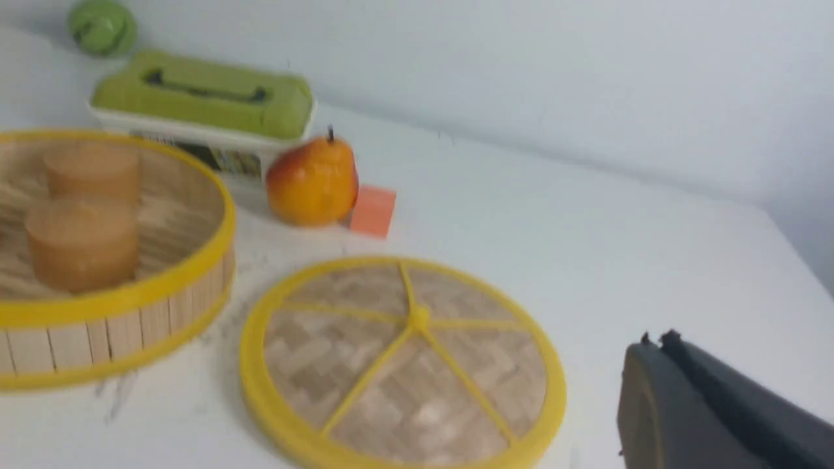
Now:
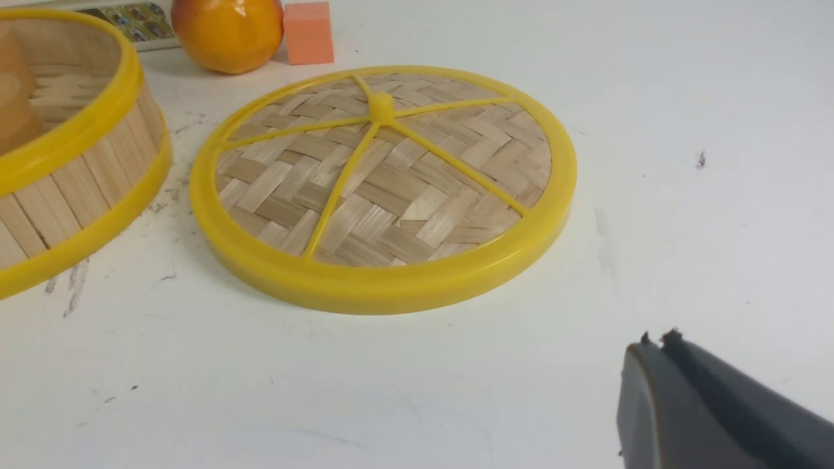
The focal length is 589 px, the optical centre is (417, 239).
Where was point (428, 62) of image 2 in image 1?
[463, 262]
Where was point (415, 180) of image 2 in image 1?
[429, 387]
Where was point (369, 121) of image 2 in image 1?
[405, 323]
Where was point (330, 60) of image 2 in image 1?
[383, 236]
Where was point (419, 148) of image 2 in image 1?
[439, 360]
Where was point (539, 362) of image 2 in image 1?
out of view
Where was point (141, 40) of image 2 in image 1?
[232, 173]
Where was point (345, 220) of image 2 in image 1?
[364, 408]
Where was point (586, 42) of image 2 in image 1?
[600, 282]
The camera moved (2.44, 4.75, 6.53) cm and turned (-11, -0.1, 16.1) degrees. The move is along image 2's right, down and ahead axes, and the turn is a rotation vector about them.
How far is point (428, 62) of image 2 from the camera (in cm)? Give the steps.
Match in image 1: (463, 262)
Lens distortion: small
Without the rotation = (463, 262) rotated by (11, 0.1, -16.1) degrees = (453, 136)
Parallax in y = 136 - 62 = 74 px
Pixels from centre = 136 - 239 = -103 px
Depth = (focal length · move down - pixels from centre · move ahead) / parallax = (589 · 4.75 - (-103) · 6.53) / 74 = (2797.75 - (-672.59)) / 74 = 3470.34 / 74 = 46.9 cm
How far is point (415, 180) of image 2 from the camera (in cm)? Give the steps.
Match in image 1: (429, 387)
Lens distortion: small
Without the rotation = (429, 387) rotated by (11, 0.1, -16.1) degrees = (454, 263)
Parallax in y = 263 - 180 = 83 px
Pixels from centre = 263 - 239 = 24 px
Depth = (focal length · move down - pixels from centre · move ahead) / parallax = (589 · 4.75 - 24 · 6.53) / 83 = (2797.75 - 156.72) / 83 = 2641.03 / 83 = 31.8 cm
